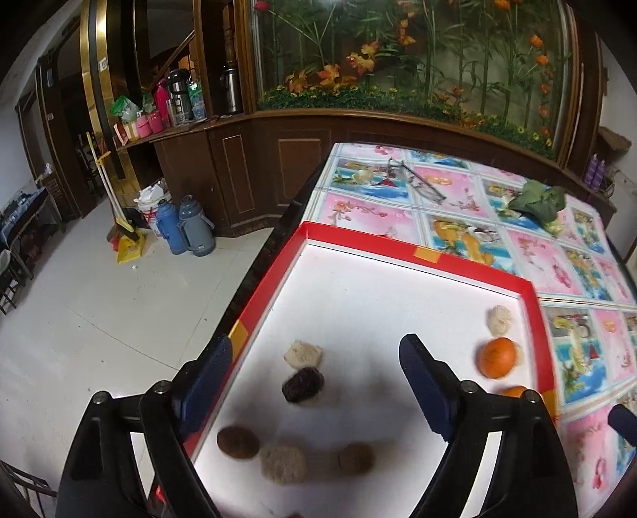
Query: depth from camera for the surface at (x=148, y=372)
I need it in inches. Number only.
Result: 33.0
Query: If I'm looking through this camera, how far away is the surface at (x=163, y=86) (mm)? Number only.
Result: 976
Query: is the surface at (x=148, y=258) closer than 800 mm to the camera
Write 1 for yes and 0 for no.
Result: 0
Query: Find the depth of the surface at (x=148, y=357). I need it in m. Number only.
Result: 0.888
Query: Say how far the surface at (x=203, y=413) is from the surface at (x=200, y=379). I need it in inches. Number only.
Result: 0.5
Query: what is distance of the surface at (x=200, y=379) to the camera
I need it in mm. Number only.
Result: 75
